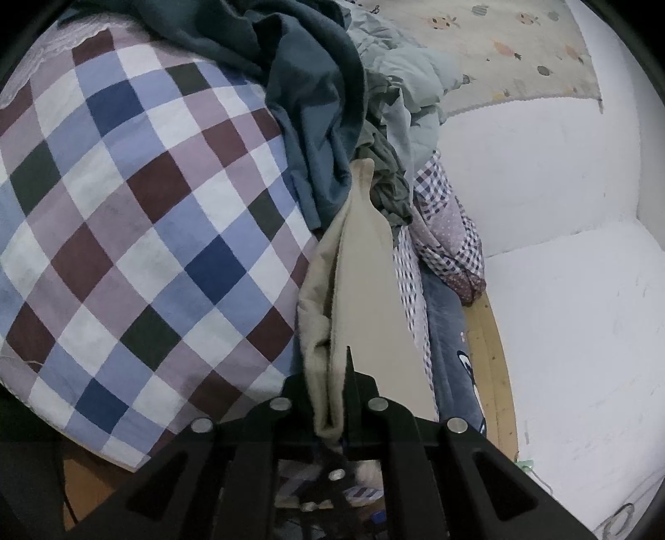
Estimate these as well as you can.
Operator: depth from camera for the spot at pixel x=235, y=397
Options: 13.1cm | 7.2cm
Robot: 13.1cm
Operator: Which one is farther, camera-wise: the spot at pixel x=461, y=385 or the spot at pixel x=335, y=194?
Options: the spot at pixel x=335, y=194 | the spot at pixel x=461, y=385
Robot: the spot at pixel x=461, y=385
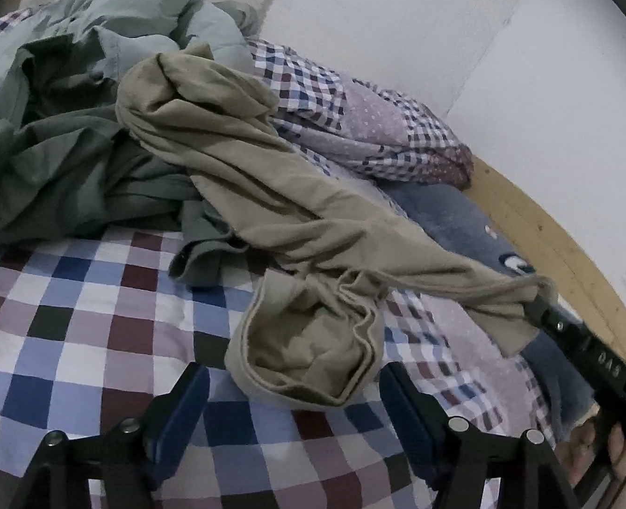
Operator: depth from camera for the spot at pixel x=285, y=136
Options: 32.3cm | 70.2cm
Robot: 70.2cm
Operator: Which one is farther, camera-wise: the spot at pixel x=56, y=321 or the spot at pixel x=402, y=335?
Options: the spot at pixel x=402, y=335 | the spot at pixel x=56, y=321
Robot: the spot at pixel x=402, y=335
